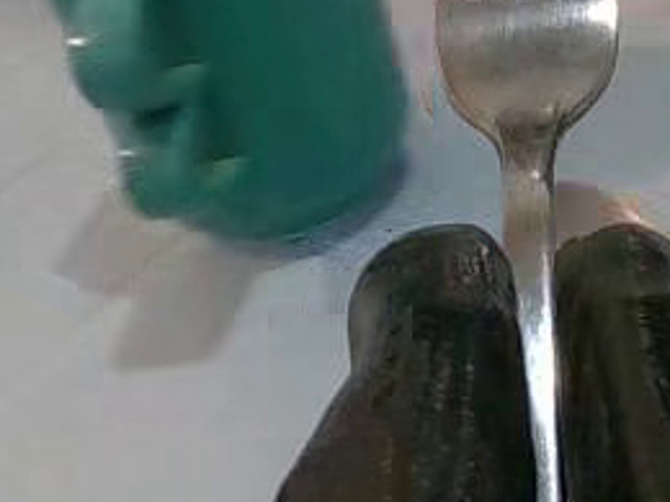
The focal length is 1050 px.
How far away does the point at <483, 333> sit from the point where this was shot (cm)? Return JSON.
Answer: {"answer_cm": 7.7}
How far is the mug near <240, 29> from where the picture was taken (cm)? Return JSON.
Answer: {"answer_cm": 21.9}
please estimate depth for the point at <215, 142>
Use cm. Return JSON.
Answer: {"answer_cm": 22.8}
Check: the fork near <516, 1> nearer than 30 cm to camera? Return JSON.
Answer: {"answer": true}
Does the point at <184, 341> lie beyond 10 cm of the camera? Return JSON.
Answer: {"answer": true}
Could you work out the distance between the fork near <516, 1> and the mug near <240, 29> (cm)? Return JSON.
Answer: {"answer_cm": 10.2}
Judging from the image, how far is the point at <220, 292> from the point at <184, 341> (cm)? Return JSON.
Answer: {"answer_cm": 1.8}
